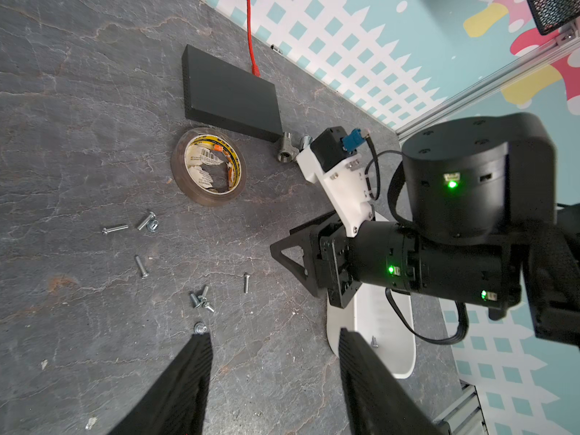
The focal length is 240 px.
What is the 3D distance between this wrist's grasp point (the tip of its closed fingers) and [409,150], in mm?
138

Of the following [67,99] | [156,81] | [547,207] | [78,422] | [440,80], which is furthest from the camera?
[440,80]

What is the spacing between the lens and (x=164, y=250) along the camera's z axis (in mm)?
260

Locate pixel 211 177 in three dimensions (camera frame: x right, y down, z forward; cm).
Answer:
(-10.9, -5.2, 32.6)

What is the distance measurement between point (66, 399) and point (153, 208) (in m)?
0.168

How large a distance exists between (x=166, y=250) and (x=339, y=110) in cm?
54.0

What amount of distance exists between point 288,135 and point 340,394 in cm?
39.3

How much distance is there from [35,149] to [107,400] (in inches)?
8.76

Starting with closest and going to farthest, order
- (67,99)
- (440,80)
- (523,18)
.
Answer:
(67,99) < (523,18) < (440,80)

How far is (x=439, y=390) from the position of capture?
1.864 ft

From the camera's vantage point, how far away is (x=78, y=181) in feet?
0.733

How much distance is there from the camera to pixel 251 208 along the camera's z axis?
35.5 cm

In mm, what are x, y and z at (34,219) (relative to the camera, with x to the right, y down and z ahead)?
(-226, 1, 196)

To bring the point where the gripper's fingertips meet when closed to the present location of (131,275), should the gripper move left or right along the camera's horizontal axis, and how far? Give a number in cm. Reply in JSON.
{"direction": "left", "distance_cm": 15.3}

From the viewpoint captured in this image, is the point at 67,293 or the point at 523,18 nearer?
the point at 67,293

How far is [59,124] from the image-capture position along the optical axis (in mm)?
225

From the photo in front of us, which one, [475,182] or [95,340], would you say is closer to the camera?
[475,182]

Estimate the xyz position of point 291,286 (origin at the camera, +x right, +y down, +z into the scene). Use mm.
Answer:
(0, 95, 365)

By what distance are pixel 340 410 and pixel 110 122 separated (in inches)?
18.48

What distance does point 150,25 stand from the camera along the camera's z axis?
323mm

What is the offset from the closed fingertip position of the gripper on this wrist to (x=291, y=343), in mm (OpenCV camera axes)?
(9, 115, 243)

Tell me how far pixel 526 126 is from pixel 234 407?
33.1cm

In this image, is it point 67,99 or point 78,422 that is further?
point 67,99

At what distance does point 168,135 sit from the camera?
298 mm

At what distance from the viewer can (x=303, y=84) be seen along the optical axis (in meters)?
0.549

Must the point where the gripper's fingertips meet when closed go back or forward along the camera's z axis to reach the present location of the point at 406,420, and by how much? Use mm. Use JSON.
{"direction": "back", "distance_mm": 37}

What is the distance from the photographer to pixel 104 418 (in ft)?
0.642
